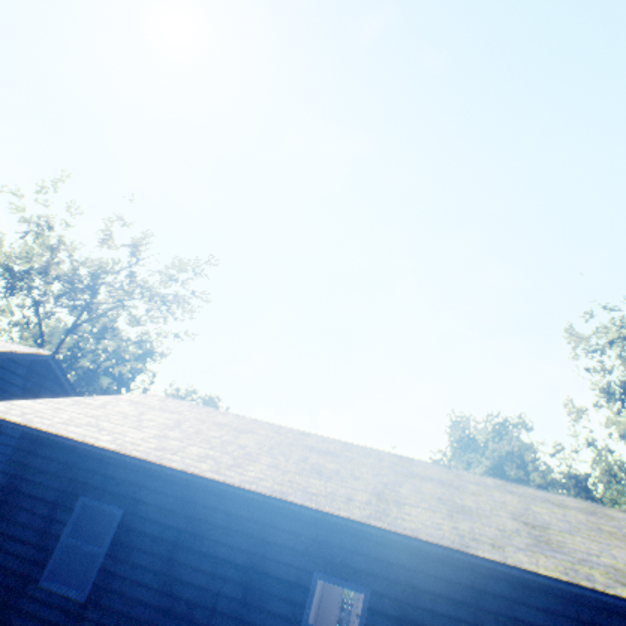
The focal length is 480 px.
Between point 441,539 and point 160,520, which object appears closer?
point 441,539

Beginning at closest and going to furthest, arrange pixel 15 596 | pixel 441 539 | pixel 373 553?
pixel 441 539 < pixel 373 553 < pixel 15 596

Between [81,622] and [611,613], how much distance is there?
9061 mm

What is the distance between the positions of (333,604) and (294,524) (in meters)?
11.3

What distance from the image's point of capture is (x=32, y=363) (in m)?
15.2

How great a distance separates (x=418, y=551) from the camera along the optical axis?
8735mm

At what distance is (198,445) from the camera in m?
10.7

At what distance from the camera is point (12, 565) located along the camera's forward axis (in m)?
9.97

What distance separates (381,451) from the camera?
14348 millimetres

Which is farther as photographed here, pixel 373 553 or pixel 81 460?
pixel 81 460

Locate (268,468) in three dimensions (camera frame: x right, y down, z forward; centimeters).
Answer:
(-85, 309, 1001)

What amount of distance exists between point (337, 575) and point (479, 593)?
7.92ft

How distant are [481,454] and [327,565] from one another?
68.7 meters

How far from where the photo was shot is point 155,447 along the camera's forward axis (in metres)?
9.91

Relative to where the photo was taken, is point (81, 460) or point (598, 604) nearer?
point (598, 604)

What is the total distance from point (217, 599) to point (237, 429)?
191 inches

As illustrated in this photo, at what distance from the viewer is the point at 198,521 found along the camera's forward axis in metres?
9.67

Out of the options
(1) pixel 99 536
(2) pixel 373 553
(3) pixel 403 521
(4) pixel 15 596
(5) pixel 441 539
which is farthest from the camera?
(1) pixel 99 536

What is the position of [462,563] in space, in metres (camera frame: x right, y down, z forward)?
(2.61, 4.30, 8.53)

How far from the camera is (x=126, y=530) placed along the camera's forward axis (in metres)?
9.85

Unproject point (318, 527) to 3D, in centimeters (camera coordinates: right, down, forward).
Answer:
(14, 393, 921)

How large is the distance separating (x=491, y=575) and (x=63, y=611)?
7.70m

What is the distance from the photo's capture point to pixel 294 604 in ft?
28.8
